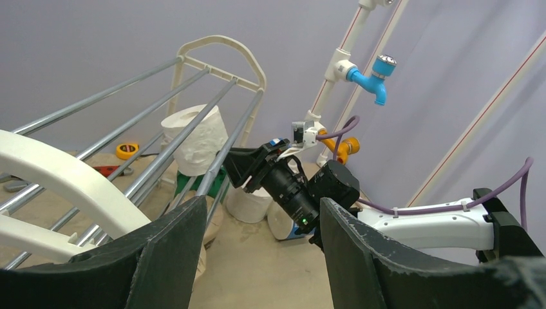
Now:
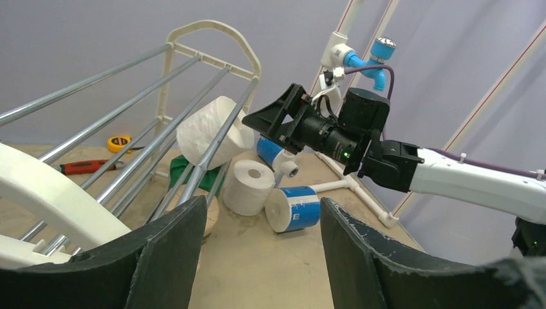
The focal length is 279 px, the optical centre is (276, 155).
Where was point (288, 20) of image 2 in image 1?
[293, 36]
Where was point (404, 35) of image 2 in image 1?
[405, 50]
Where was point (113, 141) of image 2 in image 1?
[122, 148]
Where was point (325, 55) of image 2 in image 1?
[329, 70]
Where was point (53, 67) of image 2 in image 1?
[69, 78]
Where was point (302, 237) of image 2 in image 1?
[304, 245]
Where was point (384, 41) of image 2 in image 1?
[385, 59]
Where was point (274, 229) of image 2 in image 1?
[276, 236]
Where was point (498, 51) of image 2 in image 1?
[496, 67]
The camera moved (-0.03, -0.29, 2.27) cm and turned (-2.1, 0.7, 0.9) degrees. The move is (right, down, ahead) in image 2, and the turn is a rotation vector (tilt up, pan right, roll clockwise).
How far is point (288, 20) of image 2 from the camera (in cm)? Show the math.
Same point in image 1: (293, 36)
Lens distortion: small
Corrected for the turn = (293, 36) rotated by (2.1, -0.7, -0.9) degrees = (288, 24)
Disparity in y = 24 - 20 = 4 px, too small to triangulate
Estimated depth ~ 75.5 cm
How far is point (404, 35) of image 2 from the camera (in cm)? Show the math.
Same point in image 1: (405, 50)
Lens distortion: small
Corrected for the turn = (405, 50) rotated by (2.1, -0.7, -0.9) degrees = (401, 37)
Disparity in x = 401 - 404 = -3 px, too small to triangulate
Estimated depth ~ 96.3 cm
